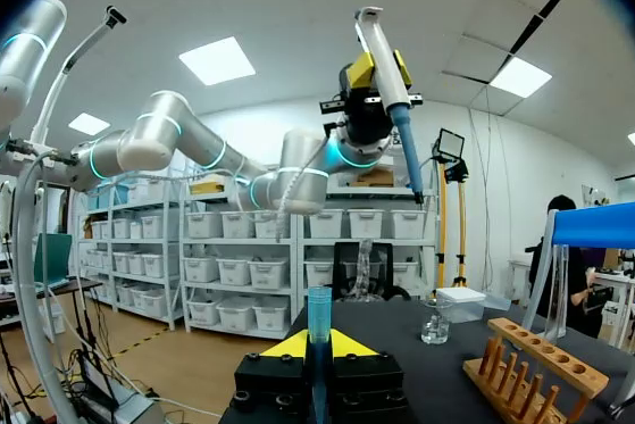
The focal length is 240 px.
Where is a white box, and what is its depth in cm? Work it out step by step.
Position in the image: (365, 218)
Endpoints: (351, 223), (381, 223)
Apparent size = 381 − 351 = 30 px
Actual size ≈ 23.9 cm
Depth = focal length × actual size / apparent size = 240 × 23.9 / 30 = 191.2 cm
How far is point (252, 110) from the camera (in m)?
2.502
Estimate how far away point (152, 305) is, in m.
2.064
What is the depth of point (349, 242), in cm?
171.9
